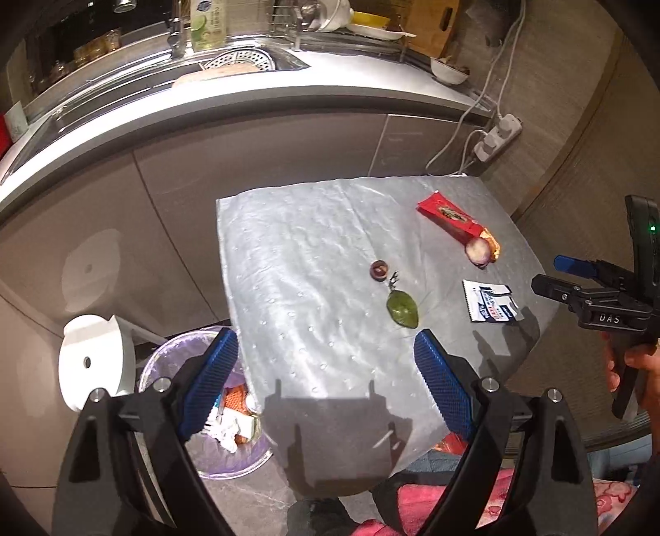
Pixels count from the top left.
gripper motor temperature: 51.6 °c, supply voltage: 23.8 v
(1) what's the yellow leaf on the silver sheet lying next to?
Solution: the leaf is green, not yellow; it's by a small round brown thing
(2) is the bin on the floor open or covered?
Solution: open, with trash inside
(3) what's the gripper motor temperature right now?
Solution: the gripper motor is at 51.6 °c.
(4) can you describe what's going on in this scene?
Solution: a silvery sheet-covered surface sits in front of a kitchen counter, with a leaf, a small brown round object and a couple of packets on it. a bin with a purple liner stands on the floor to the left, and a sink and dishes are up on the counter. a hand on the right is holding another black gripper, and two blue-padded jaws reach in from the bottom.
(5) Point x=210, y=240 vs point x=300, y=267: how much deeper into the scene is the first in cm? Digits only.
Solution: 19.4
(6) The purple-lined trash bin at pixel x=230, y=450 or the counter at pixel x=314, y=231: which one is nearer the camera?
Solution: counter
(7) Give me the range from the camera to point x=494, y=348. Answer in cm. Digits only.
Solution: 29.2
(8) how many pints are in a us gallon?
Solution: 8 pints
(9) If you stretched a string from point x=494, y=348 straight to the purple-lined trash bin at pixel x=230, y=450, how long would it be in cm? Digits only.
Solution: 53.0
